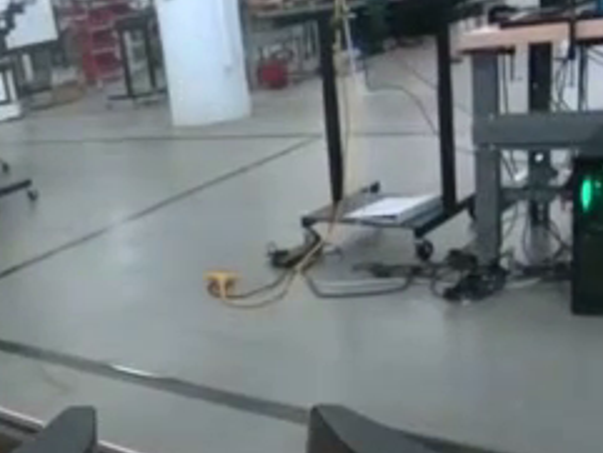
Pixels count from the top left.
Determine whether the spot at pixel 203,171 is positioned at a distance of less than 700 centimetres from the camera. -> yes
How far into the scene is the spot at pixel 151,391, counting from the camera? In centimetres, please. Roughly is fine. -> around 250 centimetres
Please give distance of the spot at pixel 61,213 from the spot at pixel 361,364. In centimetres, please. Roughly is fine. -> around 268 centimetres
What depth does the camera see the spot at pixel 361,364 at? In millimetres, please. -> around 2595 millimetres
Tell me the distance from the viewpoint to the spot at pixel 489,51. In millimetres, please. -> around 3076 millimetres
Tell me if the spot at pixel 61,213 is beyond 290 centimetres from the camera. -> yes
